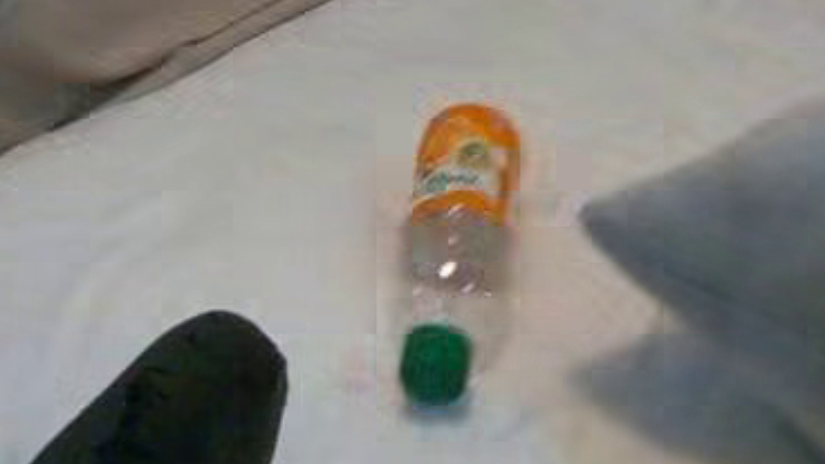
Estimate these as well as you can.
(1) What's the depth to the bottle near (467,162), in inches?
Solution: 17.9 in
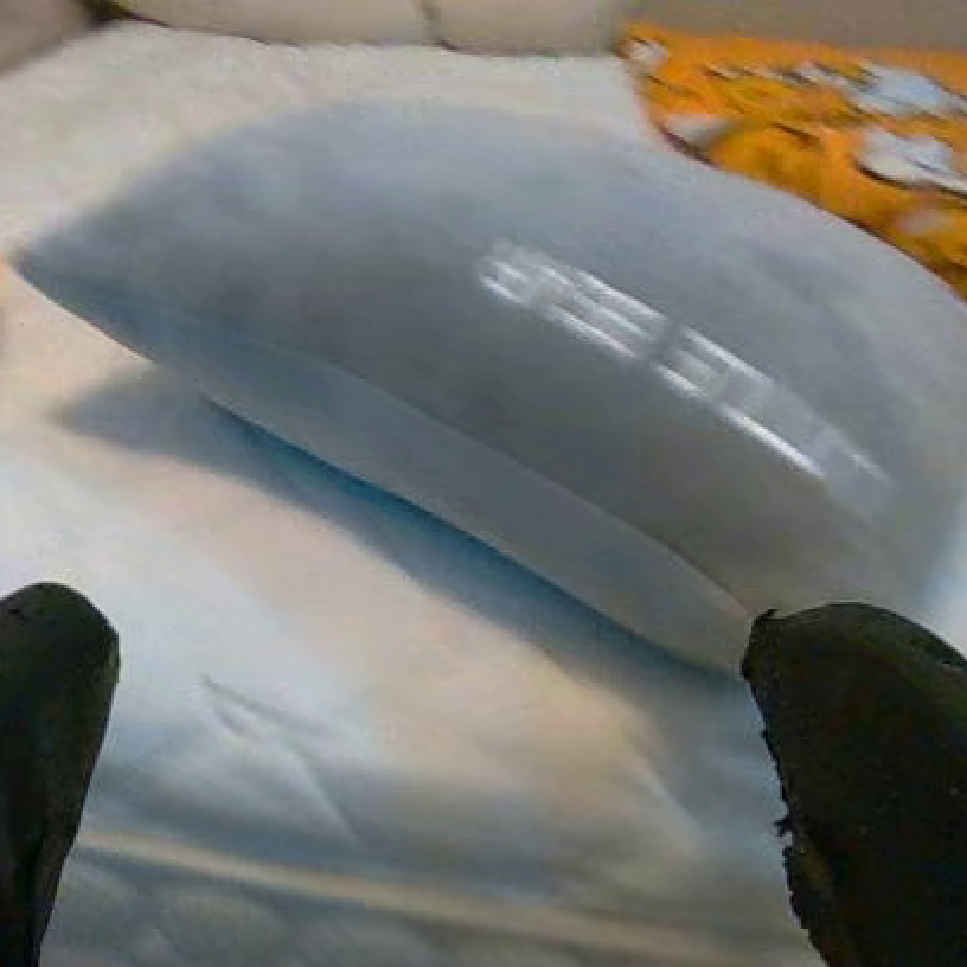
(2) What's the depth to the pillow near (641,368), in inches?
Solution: 12.8 in
